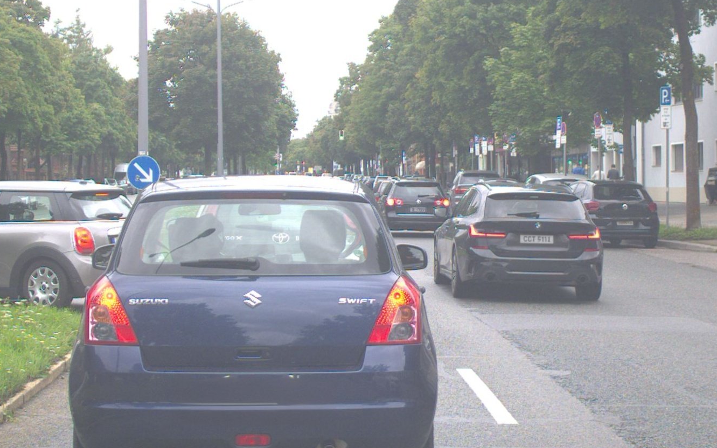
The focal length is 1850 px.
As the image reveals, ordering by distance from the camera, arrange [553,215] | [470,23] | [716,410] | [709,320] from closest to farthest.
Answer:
1. [716,410]
2. [709,320]
3. [553,215]
4. [470,23]

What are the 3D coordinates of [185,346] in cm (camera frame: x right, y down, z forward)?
(-76, 53, 808)

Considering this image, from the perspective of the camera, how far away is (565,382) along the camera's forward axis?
1366 cm

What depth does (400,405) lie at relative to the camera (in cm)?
806

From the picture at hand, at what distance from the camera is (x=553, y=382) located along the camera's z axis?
44.7 feet

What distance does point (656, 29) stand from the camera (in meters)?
47.7

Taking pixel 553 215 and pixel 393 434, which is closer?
pixel 393 434

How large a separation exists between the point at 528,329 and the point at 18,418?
8.20 meters

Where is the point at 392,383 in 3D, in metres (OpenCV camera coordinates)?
(0.15, 0.69, 8.03)

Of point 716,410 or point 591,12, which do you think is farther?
point 591,12

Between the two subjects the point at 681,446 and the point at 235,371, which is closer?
the point at 235,371

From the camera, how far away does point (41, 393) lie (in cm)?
1212

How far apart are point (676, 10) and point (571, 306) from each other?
2031 centimetres

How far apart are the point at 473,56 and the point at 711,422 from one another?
57.6 meters

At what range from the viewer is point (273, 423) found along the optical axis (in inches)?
317

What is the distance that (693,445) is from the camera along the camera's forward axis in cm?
1064

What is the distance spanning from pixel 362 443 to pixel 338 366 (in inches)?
13.7

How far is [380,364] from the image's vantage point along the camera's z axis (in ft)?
26.6

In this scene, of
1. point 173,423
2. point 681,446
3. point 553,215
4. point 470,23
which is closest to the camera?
point 173,423

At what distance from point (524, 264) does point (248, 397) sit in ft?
44.6

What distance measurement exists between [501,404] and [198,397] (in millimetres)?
4638

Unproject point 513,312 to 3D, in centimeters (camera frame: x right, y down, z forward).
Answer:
(174, 98, 2073)

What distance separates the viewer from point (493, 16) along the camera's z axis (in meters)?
64.5
